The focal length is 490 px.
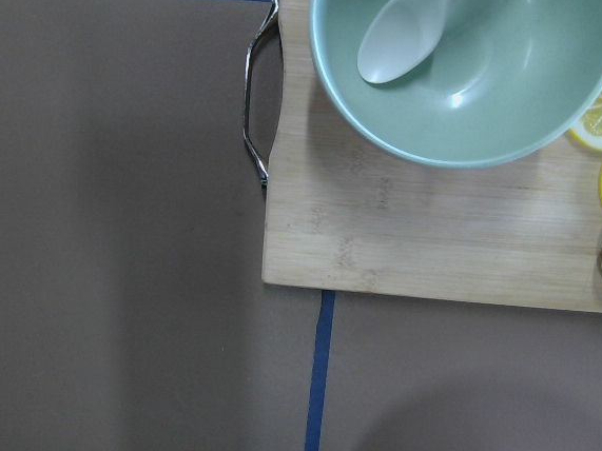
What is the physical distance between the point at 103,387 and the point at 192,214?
0.14 metres

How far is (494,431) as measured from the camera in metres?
0.33

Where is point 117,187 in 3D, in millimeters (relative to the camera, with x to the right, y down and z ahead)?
(-119, -25, 314)

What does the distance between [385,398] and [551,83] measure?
215 millimetres

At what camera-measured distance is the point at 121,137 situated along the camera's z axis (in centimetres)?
31.0

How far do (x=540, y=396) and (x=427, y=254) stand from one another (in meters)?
0.12

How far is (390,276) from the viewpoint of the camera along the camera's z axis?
0.30 m

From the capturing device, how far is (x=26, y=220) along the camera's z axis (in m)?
0.32

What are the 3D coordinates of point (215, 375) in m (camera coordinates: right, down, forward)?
(-0.057, 0.101, 0.328)

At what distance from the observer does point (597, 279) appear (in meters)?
0.30

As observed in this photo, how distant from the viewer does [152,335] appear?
32.7cm

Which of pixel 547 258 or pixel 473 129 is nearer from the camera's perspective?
pixel 473 129

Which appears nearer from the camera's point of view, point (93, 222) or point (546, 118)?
point (546, 118)

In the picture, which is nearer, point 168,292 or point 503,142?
point 503,142

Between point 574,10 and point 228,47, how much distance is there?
0.618ft

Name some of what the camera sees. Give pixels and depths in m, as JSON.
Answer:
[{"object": "wooden board", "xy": [432, 228], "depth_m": 0.299}, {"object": "green bowl", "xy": [474, 58], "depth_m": 0.264}]

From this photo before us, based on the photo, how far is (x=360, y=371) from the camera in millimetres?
324

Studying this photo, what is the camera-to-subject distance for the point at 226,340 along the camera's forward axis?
32.5 cm
